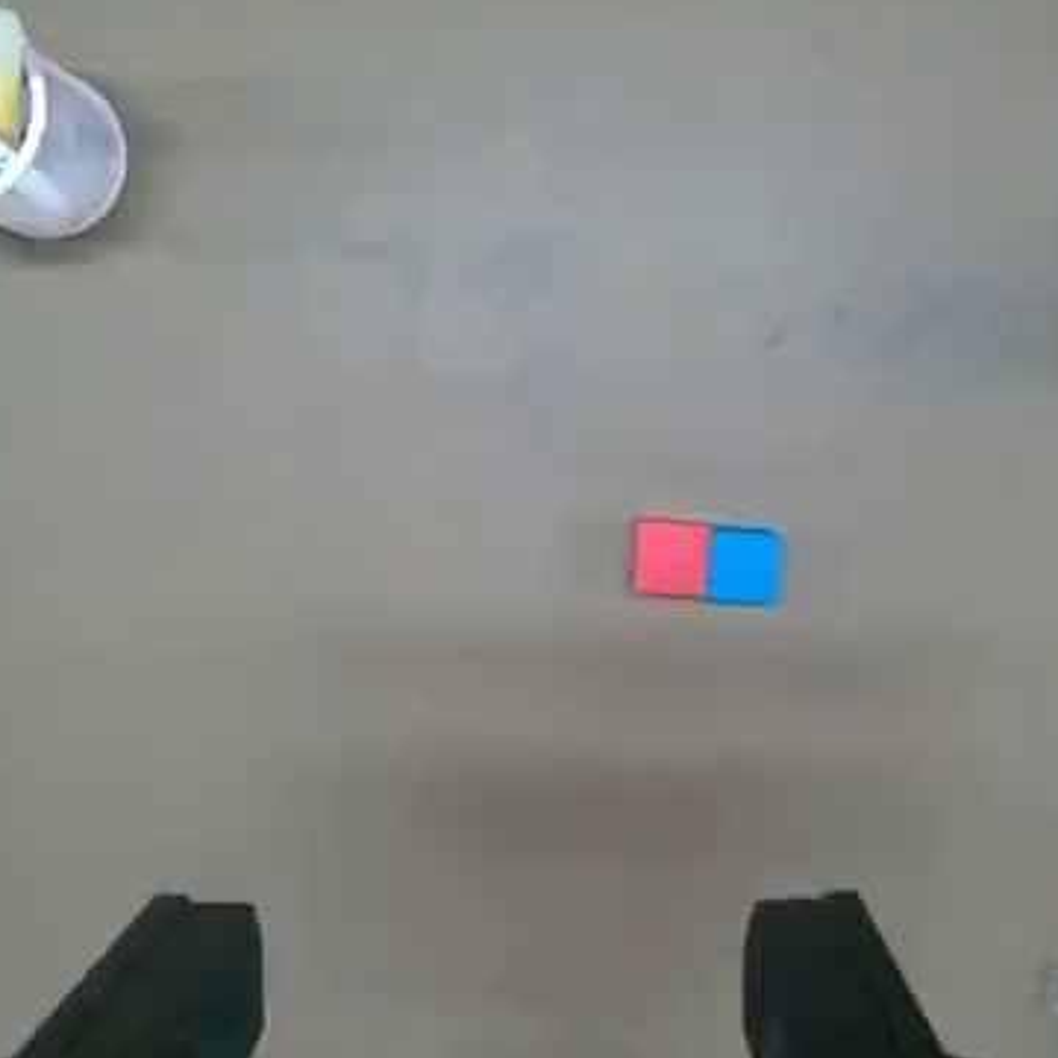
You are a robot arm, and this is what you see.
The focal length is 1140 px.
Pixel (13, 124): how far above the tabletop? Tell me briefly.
It's 7.3 centimeters up.
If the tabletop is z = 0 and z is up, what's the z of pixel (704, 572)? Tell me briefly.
Its height is 3.5 centimeters.
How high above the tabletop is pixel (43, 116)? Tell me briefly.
Its height is 8.5 centimeters.
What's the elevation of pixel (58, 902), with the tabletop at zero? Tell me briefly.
Its height is 0.0 centimeters.
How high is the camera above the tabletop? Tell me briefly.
The camera is at 58.1 centimeters.
